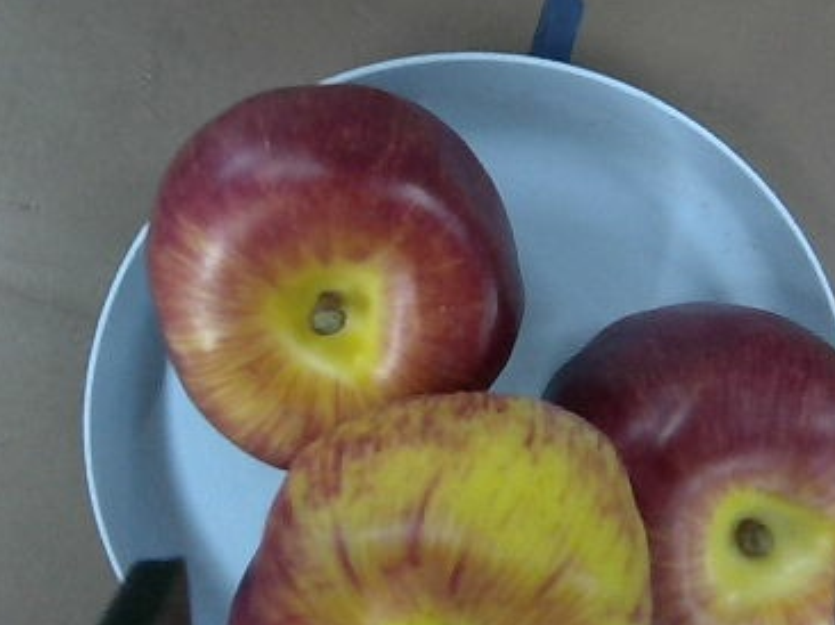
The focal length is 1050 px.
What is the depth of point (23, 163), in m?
0.261
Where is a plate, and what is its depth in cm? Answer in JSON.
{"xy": [635, 208], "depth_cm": 25.4}
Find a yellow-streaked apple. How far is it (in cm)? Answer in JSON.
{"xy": [441, 589], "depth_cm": 14.5}
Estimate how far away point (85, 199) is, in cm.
26.2
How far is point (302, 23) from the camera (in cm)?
25.5
